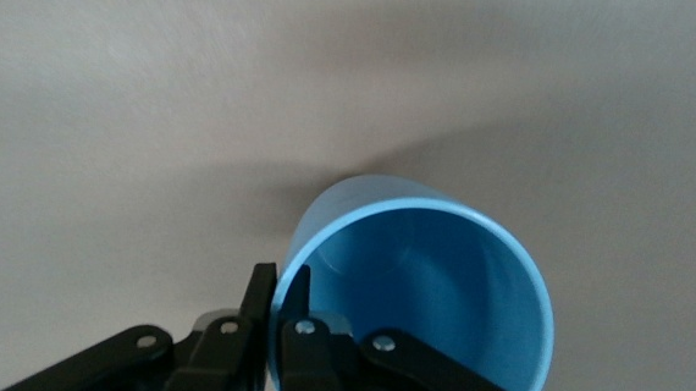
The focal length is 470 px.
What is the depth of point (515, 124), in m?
0.23
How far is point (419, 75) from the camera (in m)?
0.22
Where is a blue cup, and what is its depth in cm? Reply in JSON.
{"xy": [401, 255], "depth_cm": 22.5}
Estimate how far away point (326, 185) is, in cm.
23.6
